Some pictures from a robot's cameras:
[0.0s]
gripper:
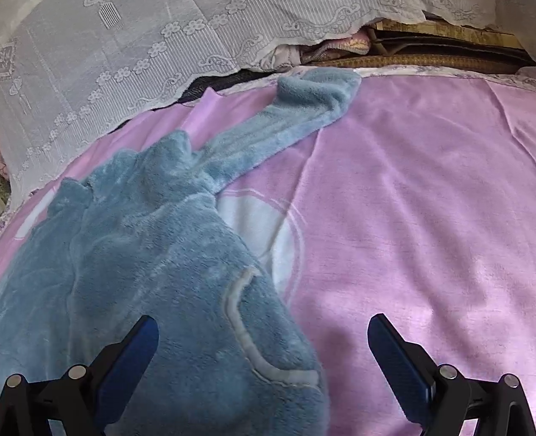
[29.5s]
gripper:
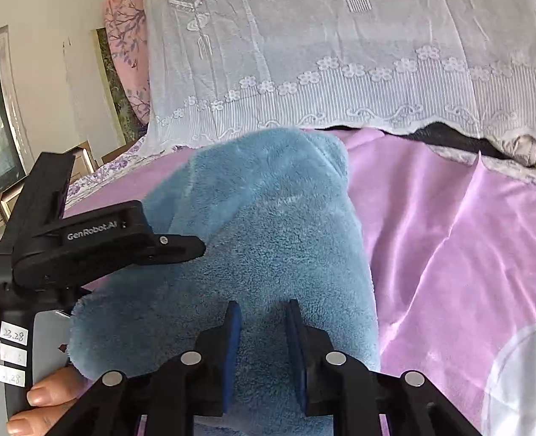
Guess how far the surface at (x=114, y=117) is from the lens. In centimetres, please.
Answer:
Approximately 129.0 cm.
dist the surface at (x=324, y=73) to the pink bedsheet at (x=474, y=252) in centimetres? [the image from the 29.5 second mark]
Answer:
Approximately 49.1 cm.
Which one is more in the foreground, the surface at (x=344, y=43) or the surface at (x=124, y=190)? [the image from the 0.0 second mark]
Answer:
The surface at (x=124, y=190).
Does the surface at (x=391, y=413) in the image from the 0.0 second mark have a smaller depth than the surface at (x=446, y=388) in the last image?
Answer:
Yep.
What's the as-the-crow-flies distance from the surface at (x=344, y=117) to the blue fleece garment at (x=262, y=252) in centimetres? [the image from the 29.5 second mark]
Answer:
Approximately 51.5 cm.
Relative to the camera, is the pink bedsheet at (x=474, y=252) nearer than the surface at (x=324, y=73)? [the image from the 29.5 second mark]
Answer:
Yep.
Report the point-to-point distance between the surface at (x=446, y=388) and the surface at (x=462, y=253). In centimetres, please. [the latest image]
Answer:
Approximately 15.0 cm.
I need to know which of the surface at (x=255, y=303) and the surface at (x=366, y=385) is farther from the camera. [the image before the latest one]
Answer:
The surface at (x=255, y=303).
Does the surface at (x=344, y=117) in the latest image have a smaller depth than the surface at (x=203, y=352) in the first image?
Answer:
Nope.
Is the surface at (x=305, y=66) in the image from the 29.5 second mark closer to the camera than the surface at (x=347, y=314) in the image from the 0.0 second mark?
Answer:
Nope.
